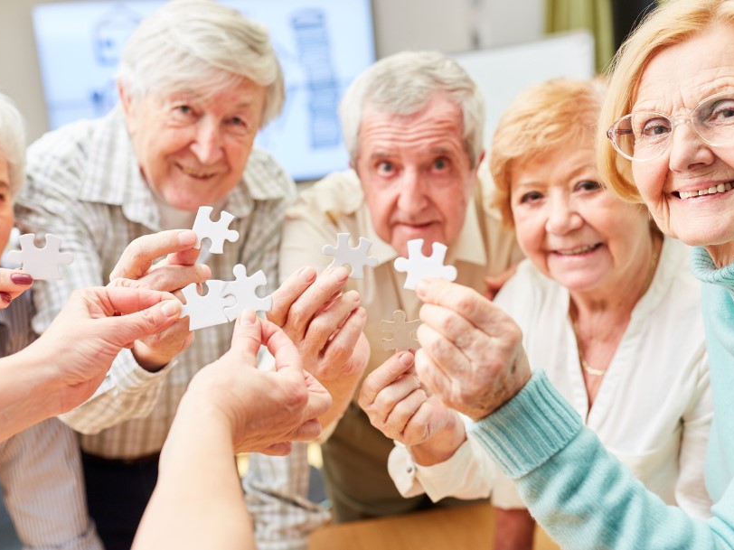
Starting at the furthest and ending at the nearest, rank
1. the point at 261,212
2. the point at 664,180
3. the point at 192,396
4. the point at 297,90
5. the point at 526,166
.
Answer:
the point at 297,90
the point at 261,212
the point at 526,166
the point at 664,180
the point at 192,396

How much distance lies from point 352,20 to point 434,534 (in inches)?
148

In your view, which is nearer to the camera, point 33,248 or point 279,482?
point 33,248

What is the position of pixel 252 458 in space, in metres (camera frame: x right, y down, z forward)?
(-0.34, 0.55, 2.26)

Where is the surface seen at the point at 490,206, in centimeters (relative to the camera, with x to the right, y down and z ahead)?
(36, -20, 223)

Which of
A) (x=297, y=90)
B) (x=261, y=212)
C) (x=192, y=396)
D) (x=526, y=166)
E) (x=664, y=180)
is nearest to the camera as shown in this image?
(x=192, y=396)

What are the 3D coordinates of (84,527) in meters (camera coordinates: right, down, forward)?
(-0.76, 0.68, 2.03)

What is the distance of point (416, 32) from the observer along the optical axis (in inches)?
201

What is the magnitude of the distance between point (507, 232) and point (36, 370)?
1.44 meters

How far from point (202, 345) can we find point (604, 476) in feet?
4.38

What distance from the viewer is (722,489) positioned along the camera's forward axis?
5.33 ft

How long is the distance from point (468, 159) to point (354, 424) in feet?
3.02

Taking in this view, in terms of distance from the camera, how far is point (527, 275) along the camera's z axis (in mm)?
2131

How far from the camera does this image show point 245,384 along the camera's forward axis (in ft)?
3.90

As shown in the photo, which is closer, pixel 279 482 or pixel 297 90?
pixel 279 482

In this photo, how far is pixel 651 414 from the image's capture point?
72.0 inches

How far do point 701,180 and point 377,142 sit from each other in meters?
1.00

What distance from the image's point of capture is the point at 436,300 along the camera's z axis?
1.22m

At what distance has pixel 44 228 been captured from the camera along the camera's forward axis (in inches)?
77.5

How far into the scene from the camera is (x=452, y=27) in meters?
5.13

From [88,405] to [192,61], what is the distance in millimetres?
919

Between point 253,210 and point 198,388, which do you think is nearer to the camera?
point 198,388

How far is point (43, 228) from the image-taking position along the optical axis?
1.97 meters
